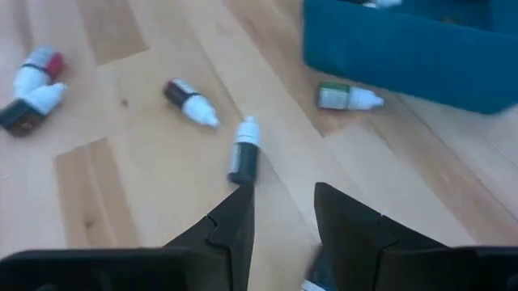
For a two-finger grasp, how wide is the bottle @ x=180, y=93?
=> 0.7 in
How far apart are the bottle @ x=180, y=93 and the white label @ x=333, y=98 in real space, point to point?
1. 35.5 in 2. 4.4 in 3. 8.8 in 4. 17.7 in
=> 2.
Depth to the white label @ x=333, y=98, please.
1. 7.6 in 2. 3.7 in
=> 1.
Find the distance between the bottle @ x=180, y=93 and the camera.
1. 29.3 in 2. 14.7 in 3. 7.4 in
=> 3.
